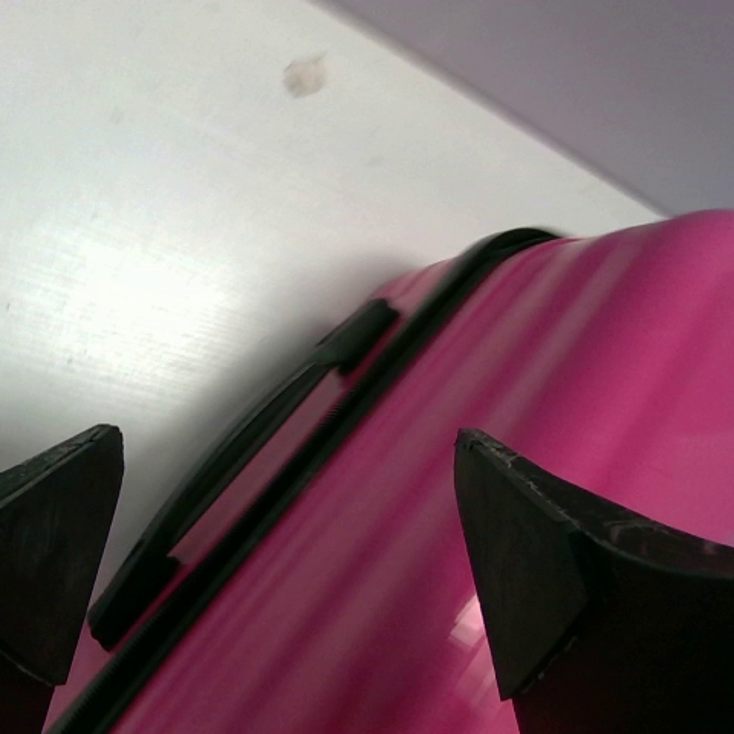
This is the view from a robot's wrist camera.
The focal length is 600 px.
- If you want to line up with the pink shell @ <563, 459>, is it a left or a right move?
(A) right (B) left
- (A)
